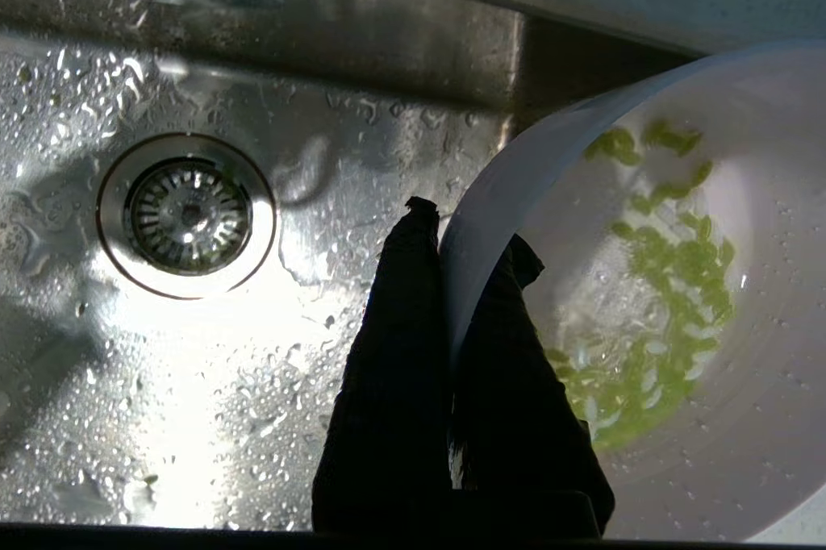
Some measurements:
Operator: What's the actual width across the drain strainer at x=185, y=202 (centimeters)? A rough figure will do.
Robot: Approx. 12 cm.
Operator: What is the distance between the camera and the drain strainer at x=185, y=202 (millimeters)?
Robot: Approx. 363 mm.
